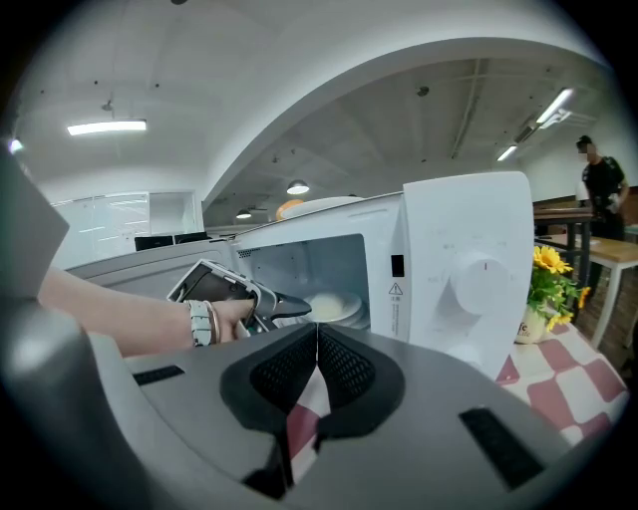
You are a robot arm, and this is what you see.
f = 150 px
[request] In this photo, does the surface at <383, 127> lie less than 200 cm from the point the shot was taken from? Return a boolean.
[reply] False
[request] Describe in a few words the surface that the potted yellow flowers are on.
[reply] A red and white checked tablecloth.
[request] Find which of the surface at <209, 189> and the surface at <285, 342> lies farther from the camera.
[reply] The surface at <209, 189>.
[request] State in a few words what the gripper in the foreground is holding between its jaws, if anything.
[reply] Nothing; its jaws look empty.
[request] What's the depth to the surface at <356, 124>? Measure in centimetres.
[reply] Around 242 cm.
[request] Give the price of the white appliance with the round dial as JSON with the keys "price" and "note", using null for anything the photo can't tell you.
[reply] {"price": null, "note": "The photo doesn't show what the appliance cost."}
[request] In terms of distance from the camera, does the surface at <447, 170> exceed the spot seen at <334, 305>? Return a boolean.
[reply] True
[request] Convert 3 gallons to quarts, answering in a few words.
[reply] 12 quarts.
